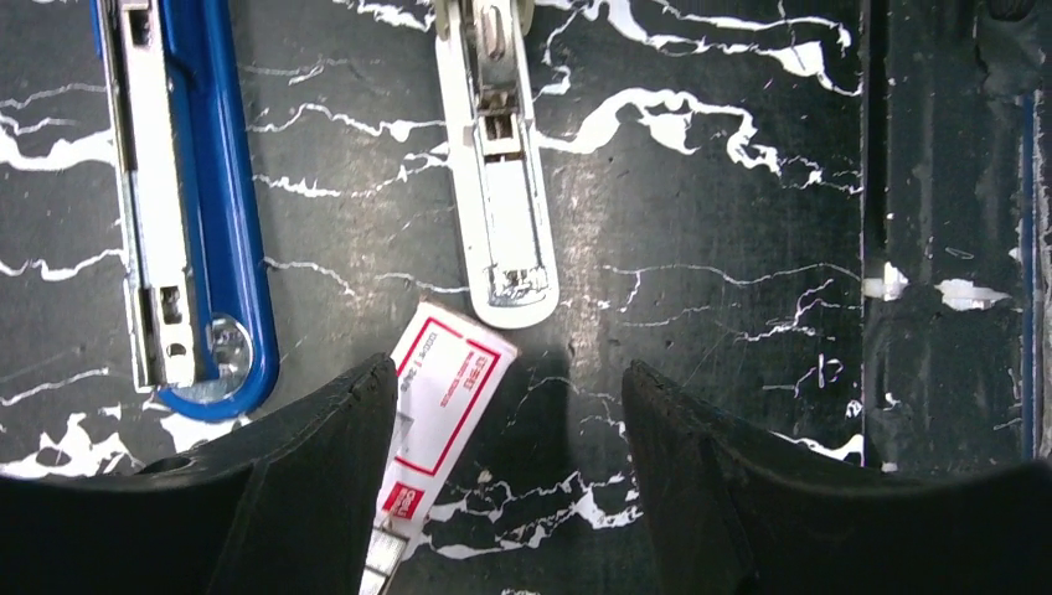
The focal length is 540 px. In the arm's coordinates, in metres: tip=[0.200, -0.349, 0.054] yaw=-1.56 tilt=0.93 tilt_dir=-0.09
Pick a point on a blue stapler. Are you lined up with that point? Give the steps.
Blue stapler: pixel (195, 279)
Spot straight below the gripper: (501, 363)
Offset right in the picture: about -0.087 m
Offset up in the picture: about 0.025 m
Picture right, in the arm's axes = (cos(yaw), sin(yaw)) = (cos(-1.56), sin(-1.56)) = (0.011, -1.000)
Picture up, in the arm's axes = (-sin(yaw), cos(yaw)) = (1.000, 0.011)
Move = offset right * picture right + offset up * picture up = -0.087 * (0.011, -1.000) + 0.025 * (1.000, 0.011) = (0.024, 0.087) m
Target = tip + move = (0.200, -0.349) + (0.024, 0.087) = (0.224, -0.262) m
Length of the move = sqrt(0.024^2 + 0.087^2) = 0.090 m
Lined up (within 0.02 m)? 0.090 >= 0.02, so no
